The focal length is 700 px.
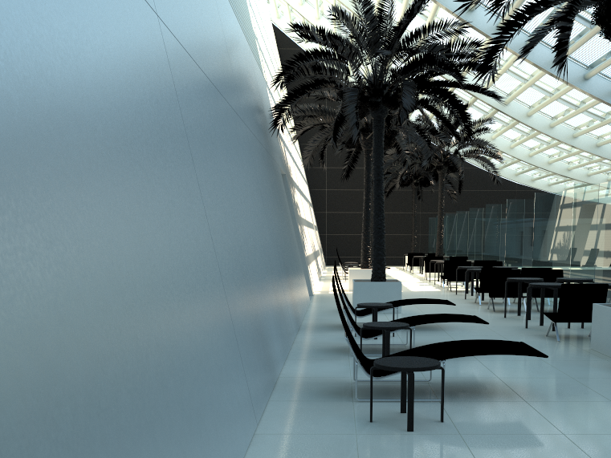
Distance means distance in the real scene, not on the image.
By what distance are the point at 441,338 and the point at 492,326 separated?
1.97m

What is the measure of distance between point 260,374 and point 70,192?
3913 mm

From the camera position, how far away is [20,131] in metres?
2.50

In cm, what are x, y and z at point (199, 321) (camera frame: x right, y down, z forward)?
(-67, 59, 445)

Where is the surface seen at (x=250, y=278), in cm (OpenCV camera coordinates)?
(-57, 52, 732)

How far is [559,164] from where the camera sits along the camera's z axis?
107ft

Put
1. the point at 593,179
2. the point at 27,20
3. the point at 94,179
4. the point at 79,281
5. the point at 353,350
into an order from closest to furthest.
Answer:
the point at 79,281 < the point at 27,20 < the point at 94,179 < the point at 353,350 < the point at 593,179

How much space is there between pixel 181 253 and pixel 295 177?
20.0m

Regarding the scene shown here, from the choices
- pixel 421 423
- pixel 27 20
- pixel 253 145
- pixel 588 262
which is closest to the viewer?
pixel 27 20

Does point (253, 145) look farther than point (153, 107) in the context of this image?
Yes

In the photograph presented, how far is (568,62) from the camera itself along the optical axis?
20.6 m

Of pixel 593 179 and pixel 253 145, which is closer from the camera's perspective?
pixel 253 145

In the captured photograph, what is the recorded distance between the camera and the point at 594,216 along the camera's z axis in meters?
14.1

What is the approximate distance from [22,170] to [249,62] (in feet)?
41.7

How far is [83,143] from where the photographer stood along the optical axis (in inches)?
123

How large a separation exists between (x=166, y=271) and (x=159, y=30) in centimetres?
240

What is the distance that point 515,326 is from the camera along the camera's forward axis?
12.1 metres

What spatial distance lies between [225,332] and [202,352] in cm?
89

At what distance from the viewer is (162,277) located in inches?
151

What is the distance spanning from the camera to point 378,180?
14.9 metres

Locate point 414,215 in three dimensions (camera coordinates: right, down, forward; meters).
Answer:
(5.62, -0.69, 36.28)

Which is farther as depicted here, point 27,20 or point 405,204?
point 405,204

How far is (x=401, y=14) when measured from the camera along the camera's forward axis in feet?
81.2
